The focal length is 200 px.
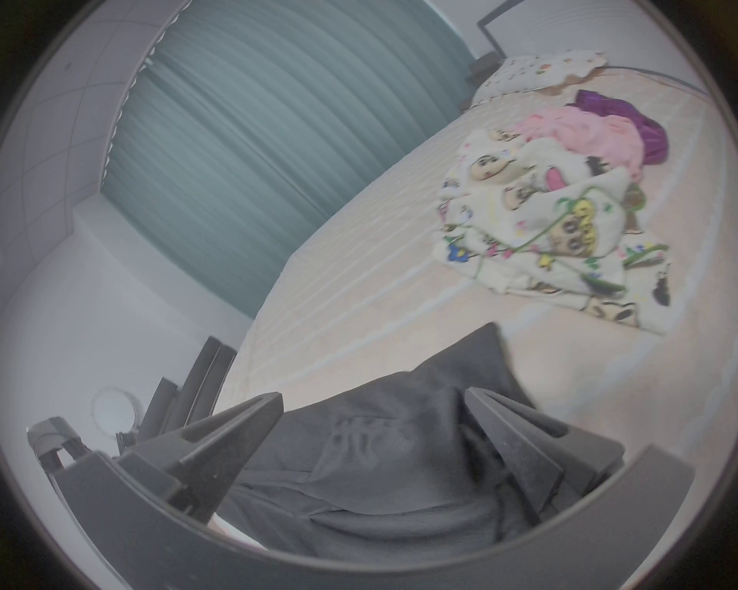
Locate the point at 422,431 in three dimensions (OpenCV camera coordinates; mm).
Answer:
(39, 99, 124)

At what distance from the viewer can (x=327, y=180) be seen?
4.522ft

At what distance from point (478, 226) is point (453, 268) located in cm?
5.9

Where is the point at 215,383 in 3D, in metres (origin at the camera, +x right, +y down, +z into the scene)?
(-1.498, 0.861, 1.541)

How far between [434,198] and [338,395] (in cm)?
41.5

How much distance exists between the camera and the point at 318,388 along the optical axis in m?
0.271

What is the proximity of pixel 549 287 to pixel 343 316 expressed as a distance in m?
0.296

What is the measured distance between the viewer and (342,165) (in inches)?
51.53

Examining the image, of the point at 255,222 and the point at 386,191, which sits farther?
the point at 255,222

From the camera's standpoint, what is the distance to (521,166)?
0.485 ft

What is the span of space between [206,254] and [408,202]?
2.207m

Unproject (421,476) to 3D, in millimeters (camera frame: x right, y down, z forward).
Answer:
(36, 124, 104)

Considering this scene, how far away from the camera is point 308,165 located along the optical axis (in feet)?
4.258

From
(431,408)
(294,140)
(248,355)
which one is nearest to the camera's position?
(431,408)

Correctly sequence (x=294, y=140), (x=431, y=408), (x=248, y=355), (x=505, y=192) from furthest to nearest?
(x=294, y=140)
(x=248, y=355)
(x=505, y=192)
(x=431, y=408)

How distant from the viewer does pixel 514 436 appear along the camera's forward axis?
0.050m

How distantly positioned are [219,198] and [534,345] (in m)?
2.114

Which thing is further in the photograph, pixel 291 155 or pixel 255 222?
pixel 255 222

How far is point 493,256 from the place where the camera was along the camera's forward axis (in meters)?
0.165

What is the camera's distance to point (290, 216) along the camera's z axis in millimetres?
1558

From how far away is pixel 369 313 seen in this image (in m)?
0.302

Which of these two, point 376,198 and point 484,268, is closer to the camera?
point 484,268

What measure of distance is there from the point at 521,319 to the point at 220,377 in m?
2.323
